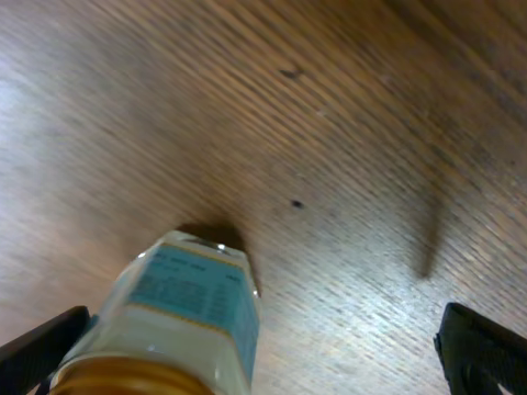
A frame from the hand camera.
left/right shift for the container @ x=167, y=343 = Left 2cm.
